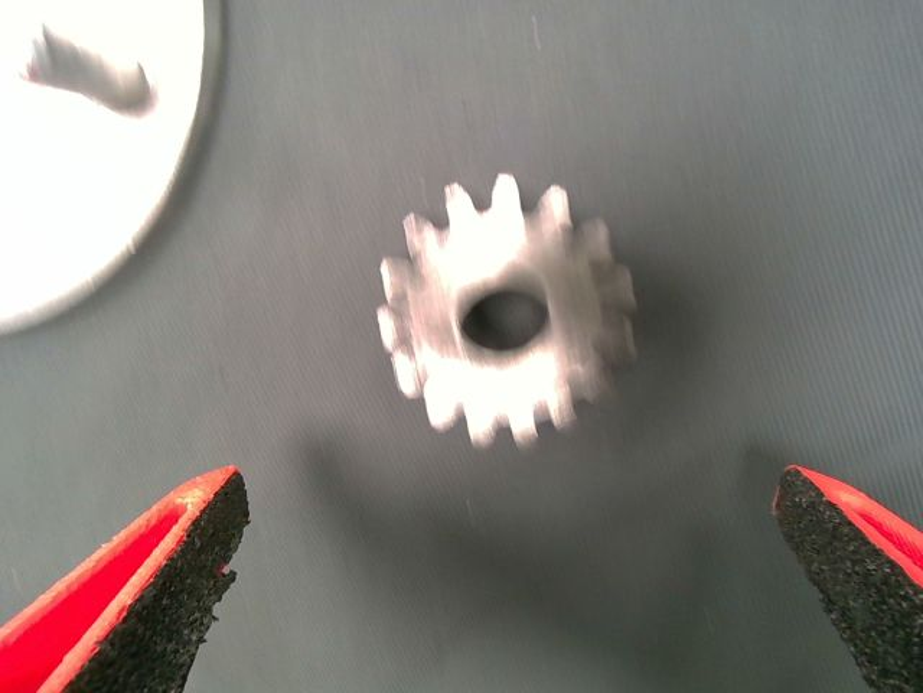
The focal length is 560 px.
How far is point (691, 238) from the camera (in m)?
0.109
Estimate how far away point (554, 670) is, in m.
0.137
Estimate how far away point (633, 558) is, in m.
0.128
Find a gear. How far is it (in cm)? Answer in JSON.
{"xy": [495, 251], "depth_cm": 10.0}
